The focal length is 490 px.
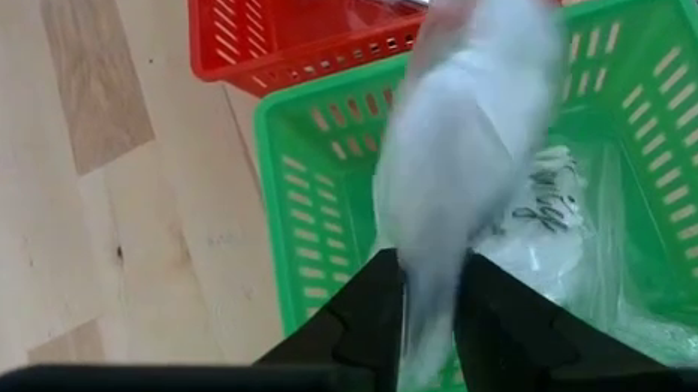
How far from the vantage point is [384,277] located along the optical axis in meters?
0.088

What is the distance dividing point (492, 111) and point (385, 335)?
2.14 inches

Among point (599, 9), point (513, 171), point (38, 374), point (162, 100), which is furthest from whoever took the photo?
point (162, 100)

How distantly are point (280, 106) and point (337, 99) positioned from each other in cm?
2.1

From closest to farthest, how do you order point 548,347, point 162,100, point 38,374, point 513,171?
point 38,374
point 548,347
point 513,171
point 162,100

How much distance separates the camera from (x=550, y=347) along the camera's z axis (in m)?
0.062

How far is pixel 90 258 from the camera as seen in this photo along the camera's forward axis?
0.804 ft

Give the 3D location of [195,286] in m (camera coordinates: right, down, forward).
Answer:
(-0.069, 0.041, 0.227)

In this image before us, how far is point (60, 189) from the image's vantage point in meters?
0.261

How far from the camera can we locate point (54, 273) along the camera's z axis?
248 millimetres

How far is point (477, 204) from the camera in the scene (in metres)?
0.098

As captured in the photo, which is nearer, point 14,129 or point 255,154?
point 255,154

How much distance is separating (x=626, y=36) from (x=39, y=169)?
0.937 ft

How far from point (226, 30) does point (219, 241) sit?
0.311 ft

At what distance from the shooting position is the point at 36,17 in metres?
0.301

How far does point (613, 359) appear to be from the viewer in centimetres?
5.9

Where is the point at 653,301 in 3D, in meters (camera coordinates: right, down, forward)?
(0.115, 0.040, 0.176)

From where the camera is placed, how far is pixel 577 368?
0.057m

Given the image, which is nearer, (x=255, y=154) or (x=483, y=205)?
(x=483, y=205)

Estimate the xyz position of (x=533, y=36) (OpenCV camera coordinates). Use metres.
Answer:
(0.042, -0.036, 0.107)

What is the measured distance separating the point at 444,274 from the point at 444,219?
1.2cm

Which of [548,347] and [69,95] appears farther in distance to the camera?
[69,95]

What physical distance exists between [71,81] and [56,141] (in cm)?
3.6
